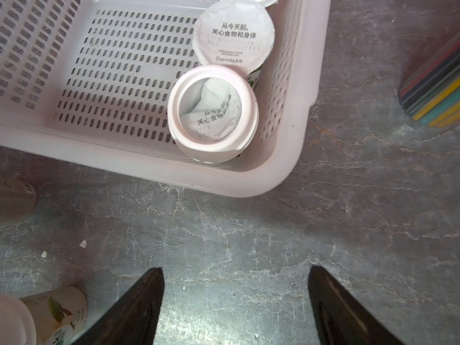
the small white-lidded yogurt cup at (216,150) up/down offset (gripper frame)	Up 3.8 centimetres.
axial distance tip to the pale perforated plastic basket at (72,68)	23.5 centimetres.
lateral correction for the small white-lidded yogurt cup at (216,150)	Left.
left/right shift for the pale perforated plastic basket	Left 22.6 centimetres.
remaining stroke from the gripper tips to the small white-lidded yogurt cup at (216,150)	6.6 centimetres.
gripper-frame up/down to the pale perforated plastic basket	Up 8.4 centimetres.
